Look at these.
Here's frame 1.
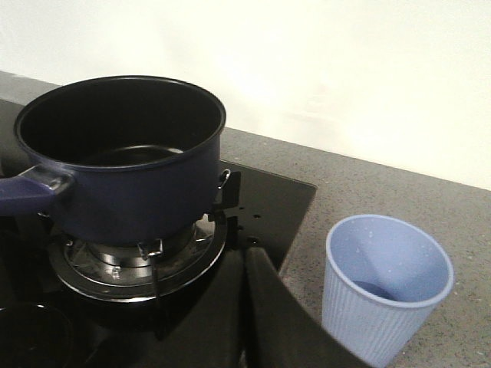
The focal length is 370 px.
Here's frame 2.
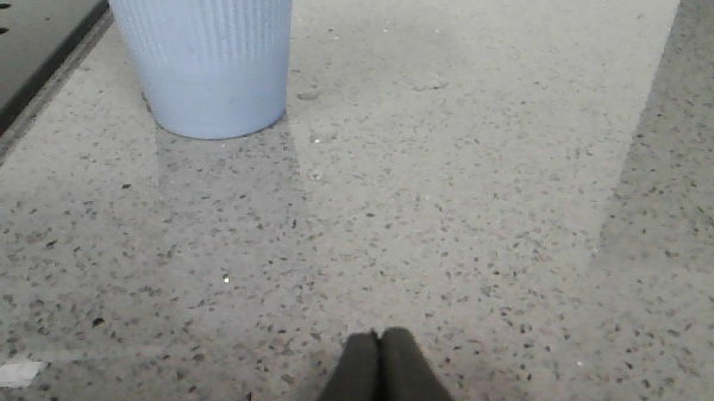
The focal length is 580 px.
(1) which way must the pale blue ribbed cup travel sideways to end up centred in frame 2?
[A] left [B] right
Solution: B
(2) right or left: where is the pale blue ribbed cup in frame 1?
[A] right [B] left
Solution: A
